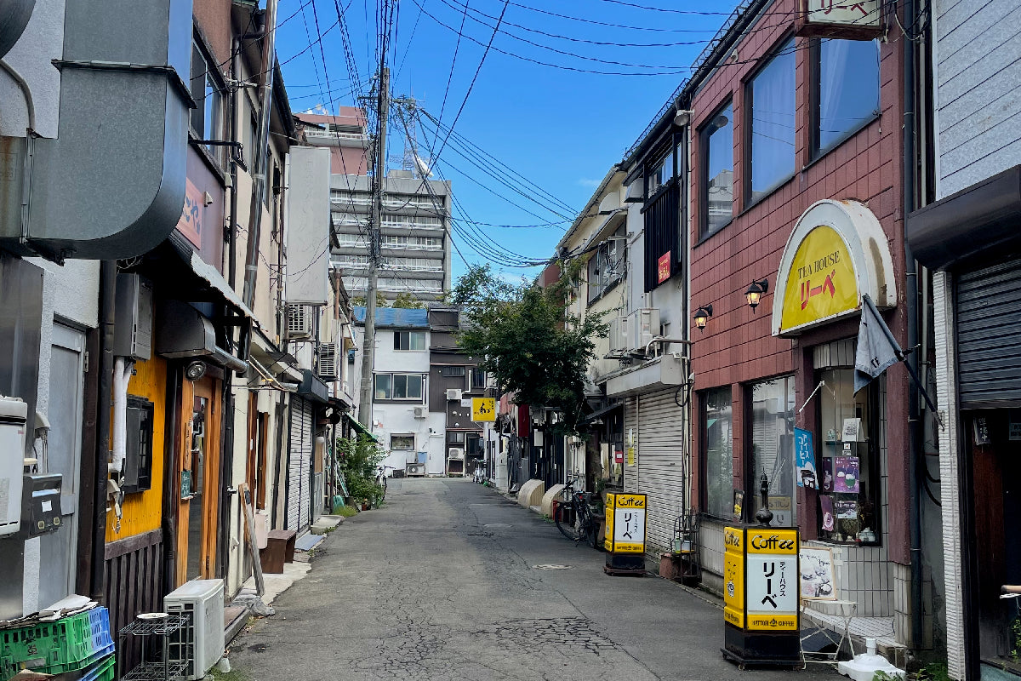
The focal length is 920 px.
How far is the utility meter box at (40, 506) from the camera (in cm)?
479.7
